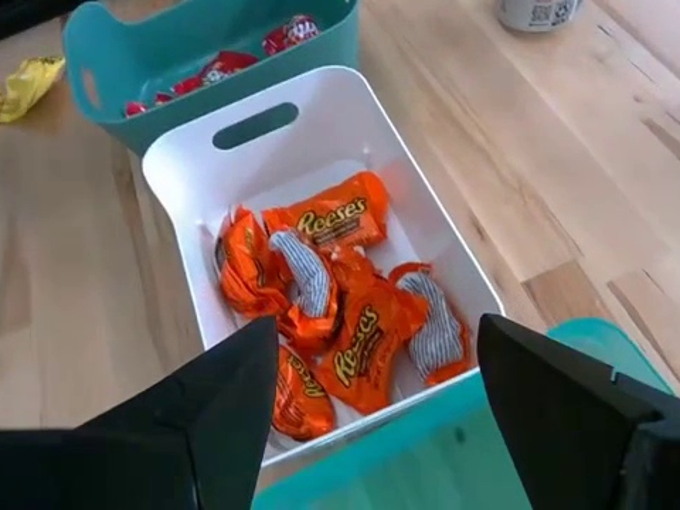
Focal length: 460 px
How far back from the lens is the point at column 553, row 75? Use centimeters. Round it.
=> Roughly 34 cm from the viewpoint.
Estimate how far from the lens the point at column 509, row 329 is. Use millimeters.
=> Around 95 mm.
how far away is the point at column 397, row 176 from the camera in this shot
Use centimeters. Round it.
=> I'd estimate 27 cm.
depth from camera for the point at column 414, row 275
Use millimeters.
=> It's about 257 mm away.
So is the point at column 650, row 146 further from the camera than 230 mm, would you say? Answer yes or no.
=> yes
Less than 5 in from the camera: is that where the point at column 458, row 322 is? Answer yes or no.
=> no
